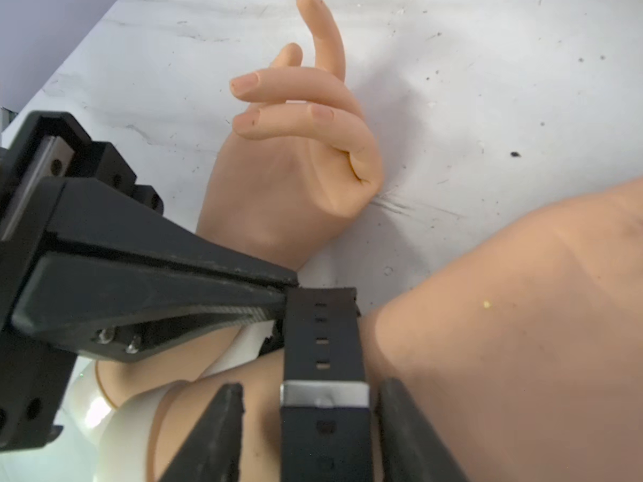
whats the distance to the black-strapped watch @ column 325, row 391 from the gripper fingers 1 centimetre
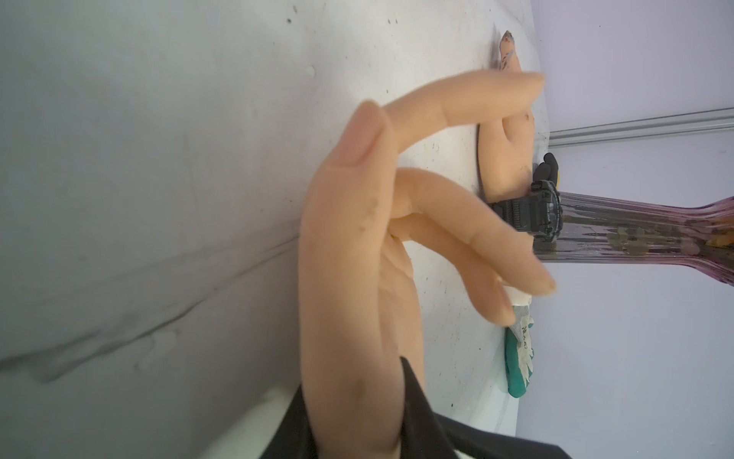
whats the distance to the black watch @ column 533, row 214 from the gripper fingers 21 centimetres
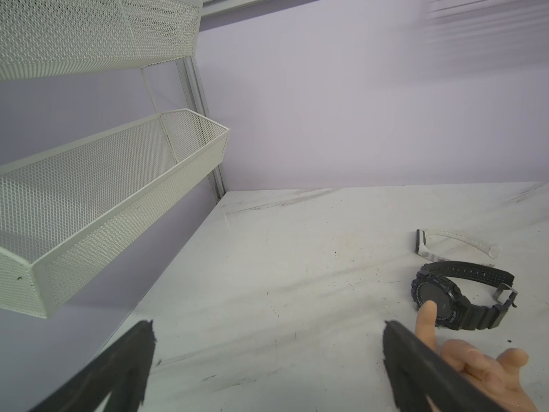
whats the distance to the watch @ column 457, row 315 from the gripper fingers 26 centimetres
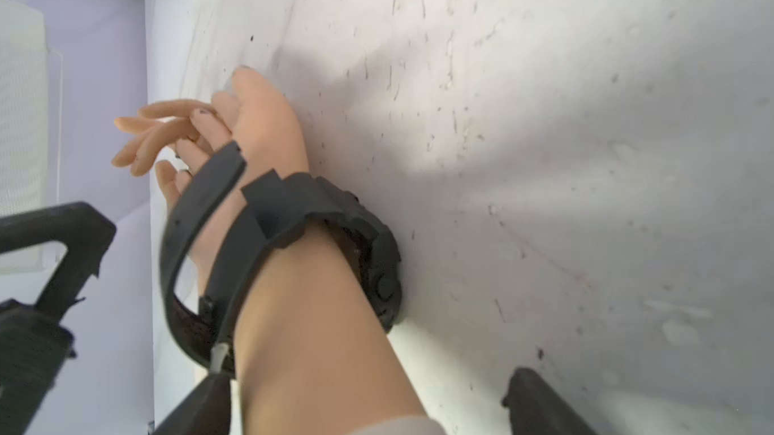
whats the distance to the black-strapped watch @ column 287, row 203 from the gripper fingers 6 centimetres
